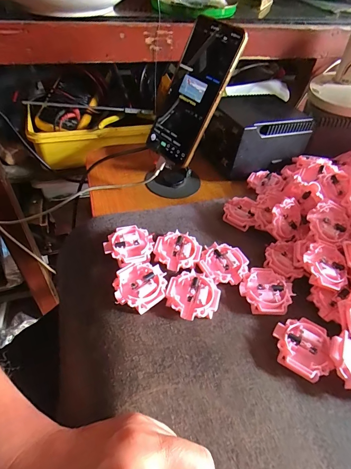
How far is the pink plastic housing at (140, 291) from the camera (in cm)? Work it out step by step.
Edges: (112, 284), (166, 284)
Physical size parallel to the image plane ≈ 5.6 cm
Size in the image = 166 − 112 = 54 px
Focal length ≈ 300 px
Distance from the camera = focal length × physical size / size in the image = 300 × 5.6 / 54 = 31.1 cm
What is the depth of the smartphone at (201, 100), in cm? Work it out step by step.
Edges: (225, 21), (167, 161)
Physical size parallel to the image plane ≈ 18.8 cm
Size in the image = √((225 − 167)² + (161 − 21)²) = 152 px
Distance from the camera = focal length × physical size / size in the image = 300 × 18.8 / 152 = 37.1 cm
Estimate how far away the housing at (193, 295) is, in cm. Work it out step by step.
Edges: (165, 295), (220, 295)
Physical size parallel to the image plane ≈ 5.6 cm
Size in the image = 220 − 165 = 55 px
Distance from the camera = focal length × physical size / size in the image = 300 × 5.6 / 55 = 30.5 cm
